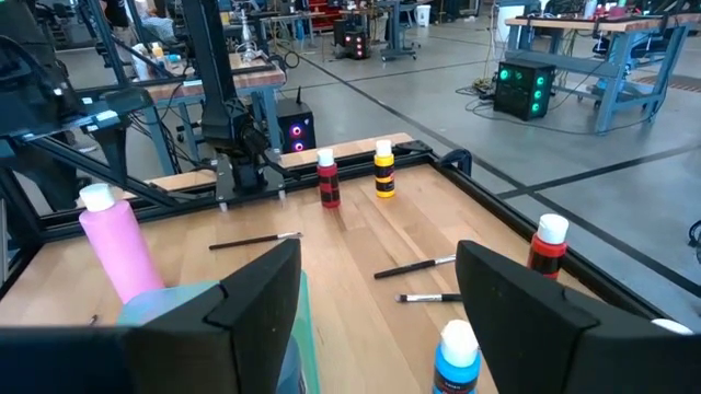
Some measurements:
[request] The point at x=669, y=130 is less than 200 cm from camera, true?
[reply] No
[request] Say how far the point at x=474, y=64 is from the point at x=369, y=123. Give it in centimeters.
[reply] They're about 271.8 cm apart.
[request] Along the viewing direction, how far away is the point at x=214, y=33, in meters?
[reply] I'd estimate 0.529 m.
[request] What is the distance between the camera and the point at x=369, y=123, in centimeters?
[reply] Approximately 352.3 cm.
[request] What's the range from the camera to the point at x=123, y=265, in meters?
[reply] The point at x=123, y=265 sits about 0.405 m away.
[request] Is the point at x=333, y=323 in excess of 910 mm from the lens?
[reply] No
